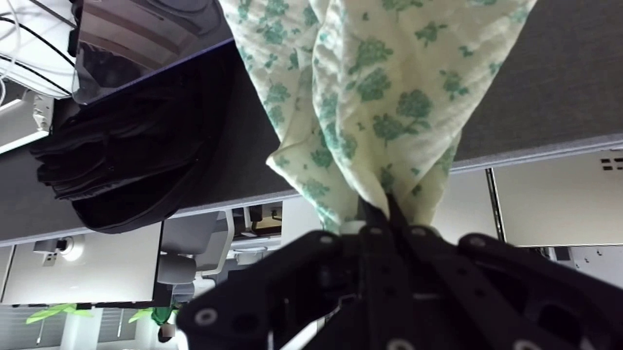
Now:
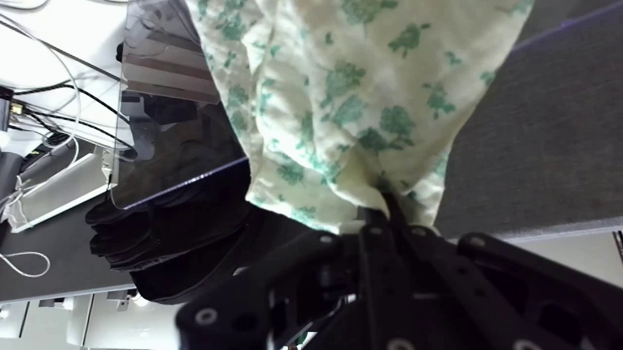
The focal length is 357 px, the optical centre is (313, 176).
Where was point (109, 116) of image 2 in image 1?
[51, 58]
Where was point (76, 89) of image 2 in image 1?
[16, 24]
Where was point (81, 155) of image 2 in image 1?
[7, 101]
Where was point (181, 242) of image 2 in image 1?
[135, 169]
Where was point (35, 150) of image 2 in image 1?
out of view
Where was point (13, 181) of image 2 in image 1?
out of view
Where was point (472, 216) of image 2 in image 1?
hidden
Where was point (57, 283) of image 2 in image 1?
out of view
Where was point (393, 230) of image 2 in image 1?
on the gripper
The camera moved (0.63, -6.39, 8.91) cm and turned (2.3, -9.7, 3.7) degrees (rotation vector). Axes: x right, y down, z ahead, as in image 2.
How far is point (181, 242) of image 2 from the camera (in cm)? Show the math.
Same point in image 1: (135, 169)
Lens distortion: small
Corrected for the turn = (135, 169) rotated by (-2.3, 9.7, -3.7) degrees = (205, 192)
Shift in y = 192 − 242 = -50 px
Pixels from centre = 192 − 176 = 16 px
Depth = (focal length × move down − pixels from centre × move ahead) ÷ shift = (357 × (-6.39) − 16 × 8.91) ÷ (-50) = (-2281.23 − 142.56) ÷ (-50) = -2423.79 ÷ (-50) = 48.5 cm
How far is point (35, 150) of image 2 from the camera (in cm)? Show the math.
Same point in image 1: out of view, so can't triangulate
Estimated depth ≈ 119.5 cm
